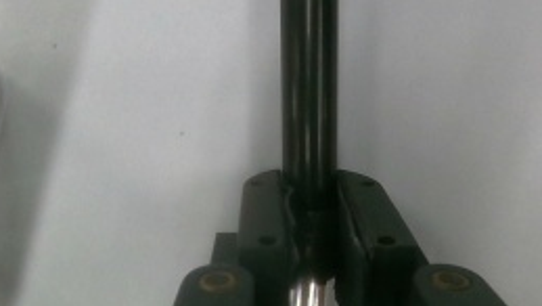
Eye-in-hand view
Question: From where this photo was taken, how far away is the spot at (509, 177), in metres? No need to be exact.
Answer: About 0.11 metres.

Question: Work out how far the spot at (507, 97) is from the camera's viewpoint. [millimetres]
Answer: About 104 millimetres.

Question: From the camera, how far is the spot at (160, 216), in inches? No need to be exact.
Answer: About 4 inches.

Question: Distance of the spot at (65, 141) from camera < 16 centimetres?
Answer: Yes.

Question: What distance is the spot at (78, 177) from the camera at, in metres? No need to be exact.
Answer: About 0.10 metres.

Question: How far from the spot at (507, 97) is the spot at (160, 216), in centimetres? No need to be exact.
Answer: About 8 centimetres.

